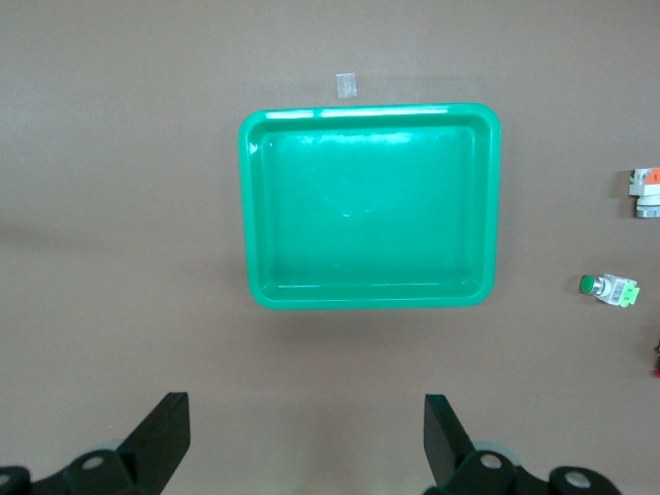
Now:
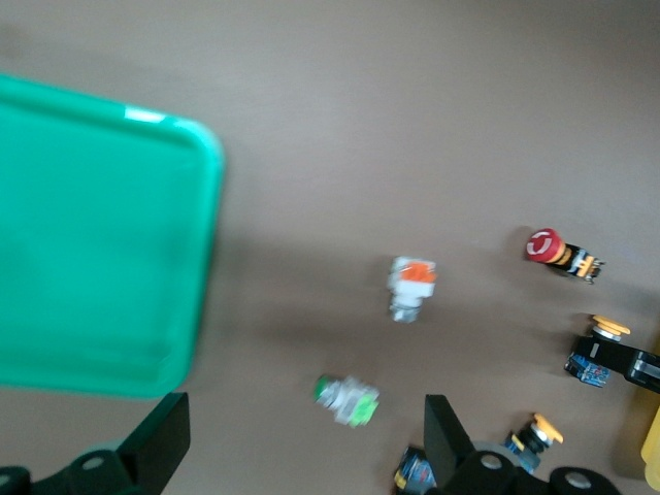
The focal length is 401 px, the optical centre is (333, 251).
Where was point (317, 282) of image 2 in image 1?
[571, 202]
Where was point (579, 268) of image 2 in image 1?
out of view
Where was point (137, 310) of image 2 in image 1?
[444, 247]
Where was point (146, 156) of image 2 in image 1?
[441, 135]
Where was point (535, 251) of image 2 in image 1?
out of view
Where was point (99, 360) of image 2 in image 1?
[422, 287]
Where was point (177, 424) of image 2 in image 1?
on the gripper
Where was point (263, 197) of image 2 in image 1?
[523, 146]
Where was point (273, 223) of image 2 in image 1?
[533, 163]
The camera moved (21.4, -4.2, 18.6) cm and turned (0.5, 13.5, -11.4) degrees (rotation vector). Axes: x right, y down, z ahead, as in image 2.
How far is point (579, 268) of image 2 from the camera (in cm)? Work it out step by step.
Same point in image 1: out of view, so can't triangulate
Estimated depth ≈ 42.6 cm
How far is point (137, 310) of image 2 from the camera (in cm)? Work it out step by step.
Same point in image 1: (444, 247)
Lens distortion: small
Without the rotation = (444, 247) rotated by (-0.5, -13.5, 11.4) degrees = (346, 263)
Disparity in x = 346 - 137 = 209 px
Pixels from centre = 346 - 333 = 13 px
Depth = (focal length · move right - pixels from centre · move ahead) / disparity = (401 · 21.4 - 13 · 18.6) / 209 = (8581.4 - 241.8) / 209 = 8339.6 / 209 = 39.9 cm
